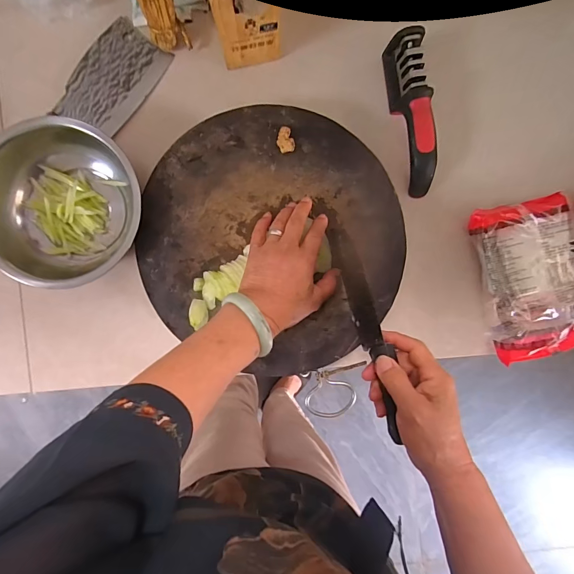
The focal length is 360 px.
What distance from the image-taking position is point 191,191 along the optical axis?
0.447m

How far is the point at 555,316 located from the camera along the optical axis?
1.471ft

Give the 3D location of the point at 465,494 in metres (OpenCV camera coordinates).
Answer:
(0.153, 0.178, 0.304)

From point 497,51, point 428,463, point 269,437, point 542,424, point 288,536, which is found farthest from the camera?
point 542,424

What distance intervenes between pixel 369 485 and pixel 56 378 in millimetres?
1074

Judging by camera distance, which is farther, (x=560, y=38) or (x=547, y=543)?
(x=547, y=543)

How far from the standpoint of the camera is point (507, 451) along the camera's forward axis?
1.184 m

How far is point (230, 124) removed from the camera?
44.2cm

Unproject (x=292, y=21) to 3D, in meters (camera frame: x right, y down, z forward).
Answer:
(0.007, -0.353, 0.472)

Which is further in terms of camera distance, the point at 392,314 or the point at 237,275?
the point at 392,314

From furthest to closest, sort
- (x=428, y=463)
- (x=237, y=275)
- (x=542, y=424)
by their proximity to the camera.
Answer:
(x=542, y=424)
(x=237, y=275)
(x=428, y=463)

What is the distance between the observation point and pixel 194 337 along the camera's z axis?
1.150 ft

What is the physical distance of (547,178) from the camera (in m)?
0.483

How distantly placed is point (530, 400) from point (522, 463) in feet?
0.758

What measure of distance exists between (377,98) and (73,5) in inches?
16.33

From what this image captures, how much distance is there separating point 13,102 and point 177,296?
0.352m

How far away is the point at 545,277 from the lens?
1.482 feet

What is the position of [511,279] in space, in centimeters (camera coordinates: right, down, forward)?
(28.8, -0.9, 45.6)

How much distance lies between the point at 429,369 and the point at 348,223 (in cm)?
20.3

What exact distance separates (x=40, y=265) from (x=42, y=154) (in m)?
0.143

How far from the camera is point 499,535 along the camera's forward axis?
298 mm

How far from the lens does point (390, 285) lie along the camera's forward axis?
0.455 meters
